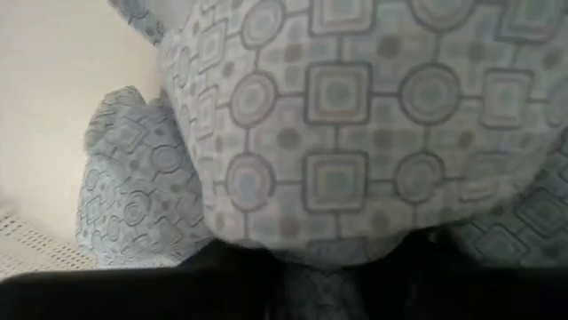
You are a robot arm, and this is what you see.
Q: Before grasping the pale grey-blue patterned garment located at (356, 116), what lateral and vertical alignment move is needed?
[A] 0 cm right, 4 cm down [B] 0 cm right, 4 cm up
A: [B]
